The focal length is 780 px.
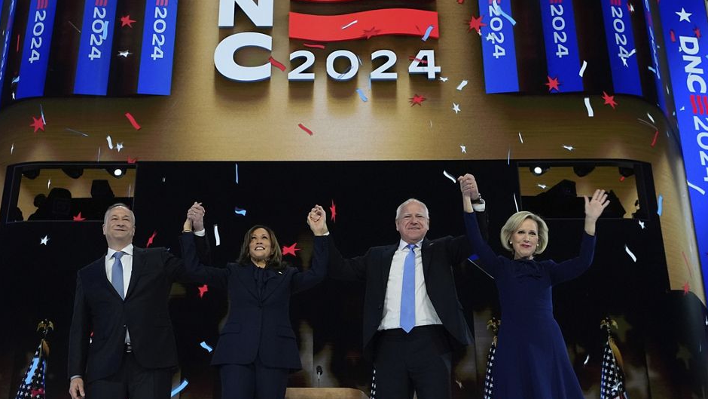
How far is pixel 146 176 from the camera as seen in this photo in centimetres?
583

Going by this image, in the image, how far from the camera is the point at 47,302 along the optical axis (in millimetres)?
5540

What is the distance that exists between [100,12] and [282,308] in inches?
150

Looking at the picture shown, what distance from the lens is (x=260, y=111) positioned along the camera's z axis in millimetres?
6118

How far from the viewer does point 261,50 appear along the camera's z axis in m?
6.29

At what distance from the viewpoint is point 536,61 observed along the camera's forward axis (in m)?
6.18

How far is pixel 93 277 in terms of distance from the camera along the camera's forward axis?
11.5ft

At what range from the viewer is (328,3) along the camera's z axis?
648 cm

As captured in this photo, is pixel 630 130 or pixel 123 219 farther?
pixel 630 130

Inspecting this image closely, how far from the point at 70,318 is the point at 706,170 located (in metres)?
4.89

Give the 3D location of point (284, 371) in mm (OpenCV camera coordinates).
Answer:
(-304, 747, 3397)

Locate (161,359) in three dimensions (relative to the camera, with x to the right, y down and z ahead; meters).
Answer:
(-0.83, 0.69, 3.35)

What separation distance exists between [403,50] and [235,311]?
3.45 meters

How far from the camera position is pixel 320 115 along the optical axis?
241 inches

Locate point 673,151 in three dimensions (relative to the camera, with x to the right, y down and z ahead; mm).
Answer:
(2463, -372, 6141)

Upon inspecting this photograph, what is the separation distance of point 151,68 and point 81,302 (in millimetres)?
3036

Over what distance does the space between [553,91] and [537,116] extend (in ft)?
0.74

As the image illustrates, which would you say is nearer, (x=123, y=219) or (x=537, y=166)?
(x=123, y=219)

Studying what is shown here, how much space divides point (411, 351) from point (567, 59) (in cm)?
367

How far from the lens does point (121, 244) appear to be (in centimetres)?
359

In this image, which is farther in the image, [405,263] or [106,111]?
[106,111]
